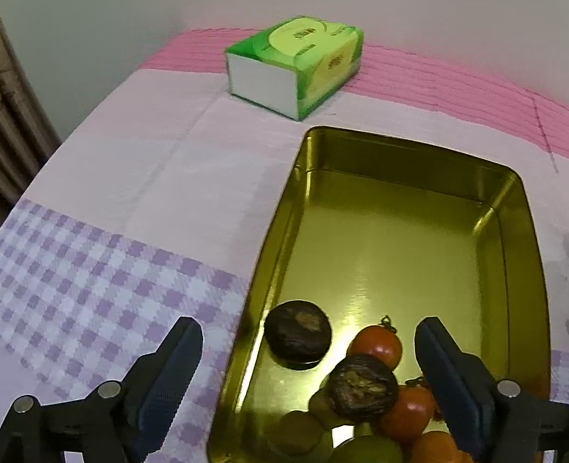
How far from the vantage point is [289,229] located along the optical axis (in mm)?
236

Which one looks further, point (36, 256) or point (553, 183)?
point (553, 183)

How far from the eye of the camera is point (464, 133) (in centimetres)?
30.4

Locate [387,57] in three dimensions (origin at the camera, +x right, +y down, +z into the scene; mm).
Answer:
(137, -237, 392)

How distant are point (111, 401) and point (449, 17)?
50.2 cm

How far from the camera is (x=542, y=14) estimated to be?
0.265 meters

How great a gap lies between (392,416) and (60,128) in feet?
3.750

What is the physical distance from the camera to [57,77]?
2.197ft

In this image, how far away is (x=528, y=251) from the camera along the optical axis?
0.181 metres

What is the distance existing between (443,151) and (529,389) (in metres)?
0.178

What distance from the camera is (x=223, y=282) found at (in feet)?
0.733

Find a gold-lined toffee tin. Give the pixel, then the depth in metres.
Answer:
(418, 168), 0.243 metres

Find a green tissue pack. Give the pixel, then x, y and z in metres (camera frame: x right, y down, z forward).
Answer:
(294, 63), at (0.007, -0.150, 0.271)

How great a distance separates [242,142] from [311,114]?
78mm

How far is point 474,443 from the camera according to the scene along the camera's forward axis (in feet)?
0.190

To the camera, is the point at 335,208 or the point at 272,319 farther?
the point at 335,208

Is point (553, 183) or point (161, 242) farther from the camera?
point (553, 183)

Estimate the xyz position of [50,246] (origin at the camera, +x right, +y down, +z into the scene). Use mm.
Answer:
(-213, 13, 247)

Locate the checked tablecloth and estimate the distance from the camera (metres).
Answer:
[95, 265], 0.233 metres

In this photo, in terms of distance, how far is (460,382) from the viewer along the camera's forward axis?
71 millimetres
